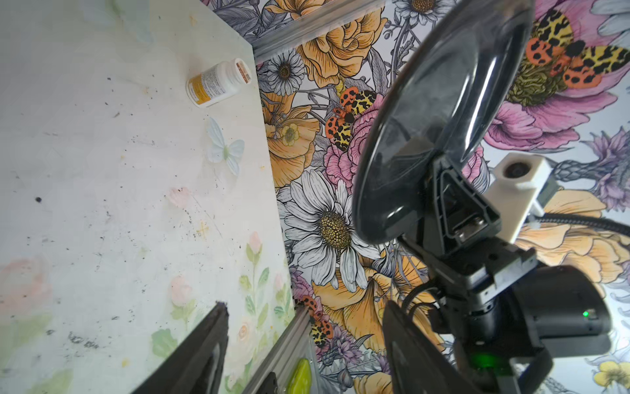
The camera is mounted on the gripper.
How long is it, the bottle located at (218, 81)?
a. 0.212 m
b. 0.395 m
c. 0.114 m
c
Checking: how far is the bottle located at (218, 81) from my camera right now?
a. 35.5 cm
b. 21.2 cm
a
